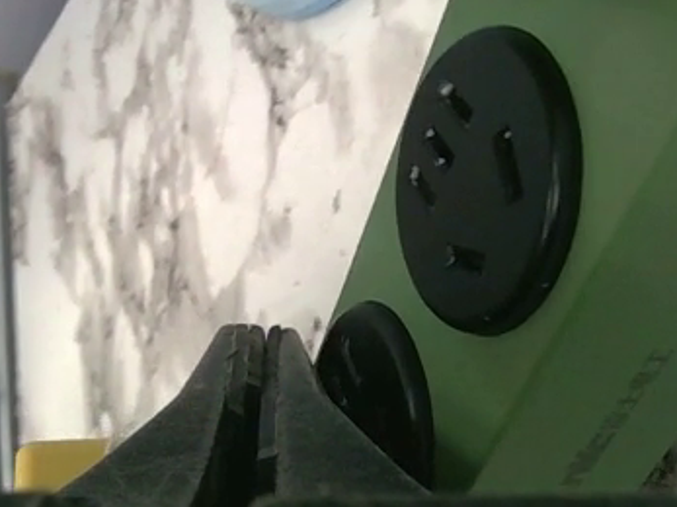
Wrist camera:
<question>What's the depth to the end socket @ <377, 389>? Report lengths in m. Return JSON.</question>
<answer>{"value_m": 0.12}</answer>
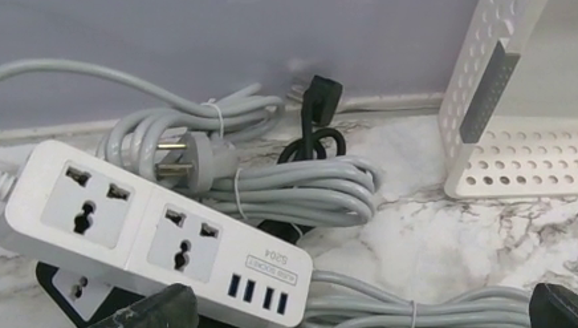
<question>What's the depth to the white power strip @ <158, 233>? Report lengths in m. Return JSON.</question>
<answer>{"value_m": 0.30}</answer>
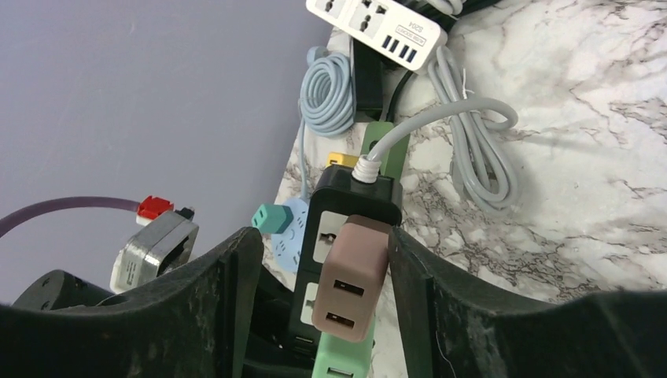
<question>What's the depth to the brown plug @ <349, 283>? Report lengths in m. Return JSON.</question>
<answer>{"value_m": 0.14}</answer>
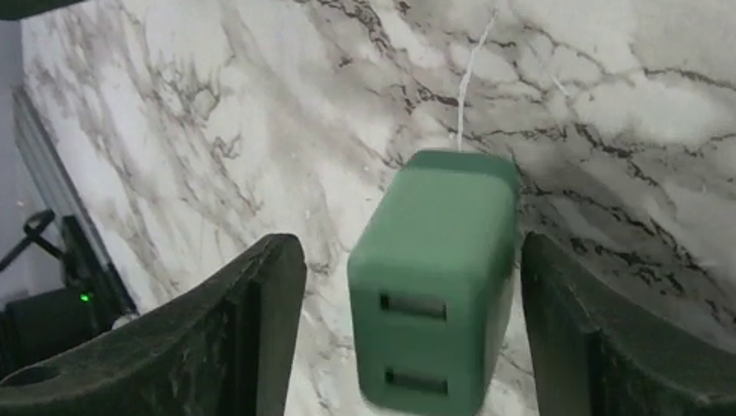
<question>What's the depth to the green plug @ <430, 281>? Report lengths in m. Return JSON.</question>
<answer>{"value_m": 0.11}</answer>
